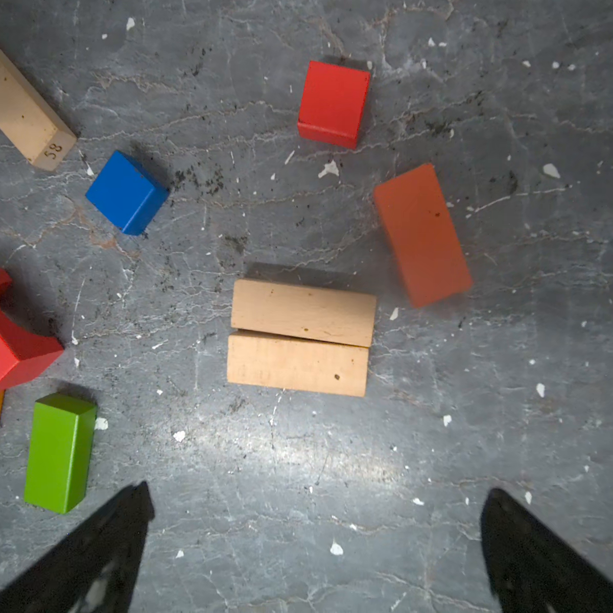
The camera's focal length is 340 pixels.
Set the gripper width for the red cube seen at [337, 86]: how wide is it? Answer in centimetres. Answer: Close to 3.0 centimetres.
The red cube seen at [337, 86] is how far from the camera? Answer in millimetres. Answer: About 165 millimetres.
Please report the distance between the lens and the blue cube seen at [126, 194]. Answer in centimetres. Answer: Around 18.2 centimetres.
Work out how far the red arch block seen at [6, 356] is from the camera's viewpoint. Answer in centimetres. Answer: Maybe 18.4 centimetres.
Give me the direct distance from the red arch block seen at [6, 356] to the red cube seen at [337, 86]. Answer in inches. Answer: It's about 8.5 inches.
